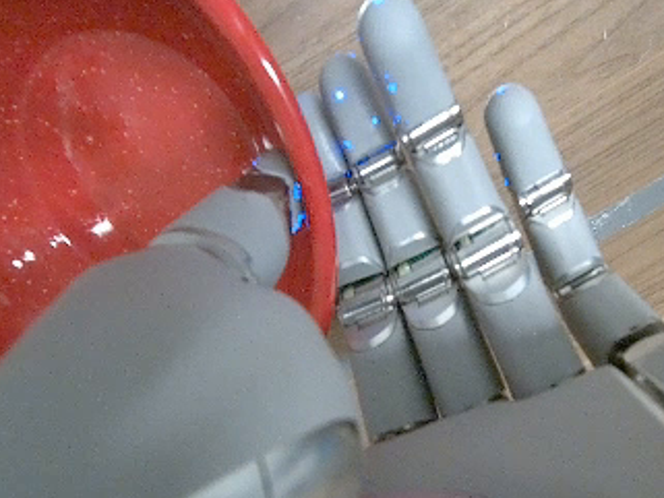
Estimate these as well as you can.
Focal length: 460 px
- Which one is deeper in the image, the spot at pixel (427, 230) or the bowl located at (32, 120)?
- My answer is the bowl located at (32, 120).
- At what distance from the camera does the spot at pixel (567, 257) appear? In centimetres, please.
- Its depth is about 10.7 cm.
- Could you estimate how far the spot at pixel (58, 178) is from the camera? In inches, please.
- It's 7.5 in away.
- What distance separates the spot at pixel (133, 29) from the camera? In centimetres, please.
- The depth is 16.7 cm.
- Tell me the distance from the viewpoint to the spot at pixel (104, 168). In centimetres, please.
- Looks like 19.1 cm.
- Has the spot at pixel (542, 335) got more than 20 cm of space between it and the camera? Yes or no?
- No
